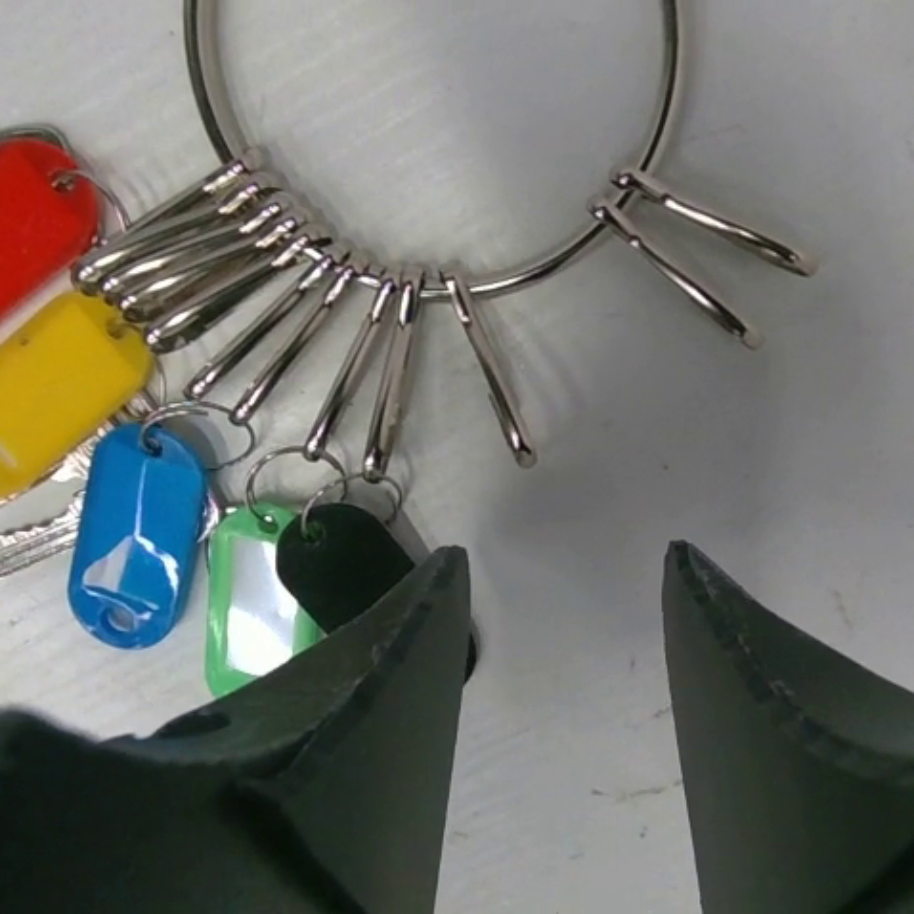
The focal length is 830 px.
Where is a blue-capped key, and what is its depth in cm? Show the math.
Pixel: (144, 482)
Opposite edges: (78, 526), (195, 547)
Apparent size = √((195 − 78)² + (547 − 526)²) = 119 px
Physical size ≈ 2.2 cm
Depth = focal length × physical size / apparent size = 830 × 2.2 / 119 = 15.3 cm
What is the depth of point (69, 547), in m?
0.164
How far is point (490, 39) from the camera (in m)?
0.140
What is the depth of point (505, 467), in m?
0.159
